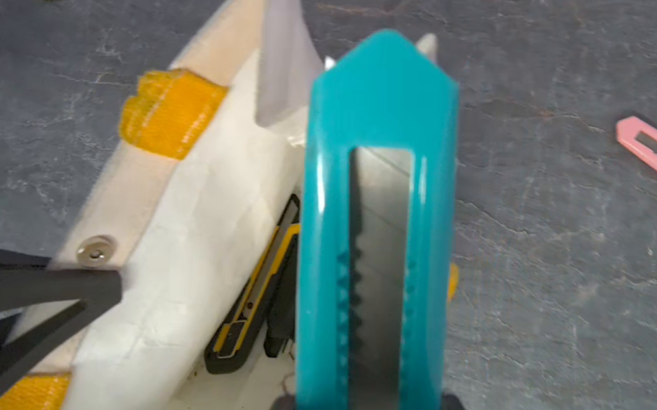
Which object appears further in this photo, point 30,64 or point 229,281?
point 30,64

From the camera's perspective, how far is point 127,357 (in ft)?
0.75

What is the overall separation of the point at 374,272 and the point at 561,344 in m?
0.33

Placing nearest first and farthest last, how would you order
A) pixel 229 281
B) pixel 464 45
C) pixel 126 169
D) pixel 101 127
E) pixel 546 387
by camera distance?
pixel 126 169
pixel 229 281
pixel 546 387
pixel 464 45
pixel 101 127

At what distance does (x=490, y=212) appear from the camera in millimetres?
369

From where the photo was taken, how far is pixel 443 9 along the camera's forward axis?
39.7 cm

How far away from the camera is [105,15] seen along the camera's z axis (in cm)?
46.7

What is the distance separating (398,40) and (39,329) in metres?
0.19

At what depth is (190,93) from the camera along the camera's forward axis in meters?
0.19

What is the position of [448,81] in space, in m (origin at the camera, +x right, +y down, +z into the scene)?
(0.022, -0.021, 0.076)

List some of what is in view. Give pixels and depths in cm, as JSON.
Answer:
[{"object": "teal art knife", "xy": [325, 237], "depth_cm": 7.9}]

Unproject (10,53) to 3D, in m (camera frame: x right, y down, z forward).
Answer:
(-0.338, -0.152, 0.483)

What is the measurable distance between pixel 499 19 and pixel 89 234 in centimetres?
36.6

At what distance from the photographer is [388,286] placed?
0.264 ft

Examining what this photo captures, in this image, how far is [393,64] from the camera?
7.6 cm

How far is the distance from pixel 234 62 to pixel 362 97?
0.13 metres

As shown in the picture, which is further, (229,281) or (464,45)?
(464,45)

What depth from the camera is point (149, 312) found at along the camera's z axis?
22.6 cm
